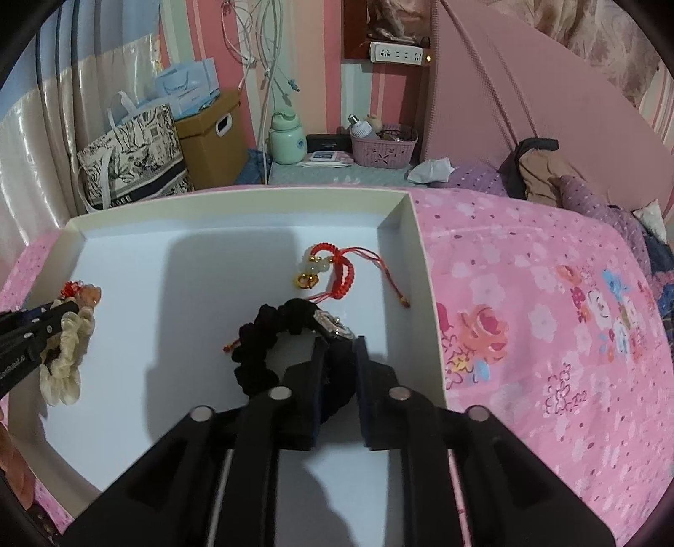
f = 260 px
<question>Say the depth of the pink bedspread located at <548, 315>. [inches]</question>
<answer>5</answer>
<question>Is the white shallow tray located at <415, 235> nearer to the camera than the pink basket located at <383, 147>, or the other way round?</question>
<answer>white shallow tray</answer>
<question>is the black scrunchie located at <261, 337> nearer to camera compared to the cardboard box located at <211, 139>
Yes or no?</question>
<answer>Yes</answer>
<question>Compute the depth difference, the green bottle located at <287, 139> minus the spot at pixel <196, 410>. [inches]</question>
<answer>24</answer>
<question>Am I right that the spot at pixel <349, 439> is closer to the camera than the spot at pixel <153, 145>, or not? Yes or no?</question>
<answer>Yes</answer>
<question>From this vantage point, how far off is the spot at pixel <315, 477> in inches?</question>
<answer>4</answer>
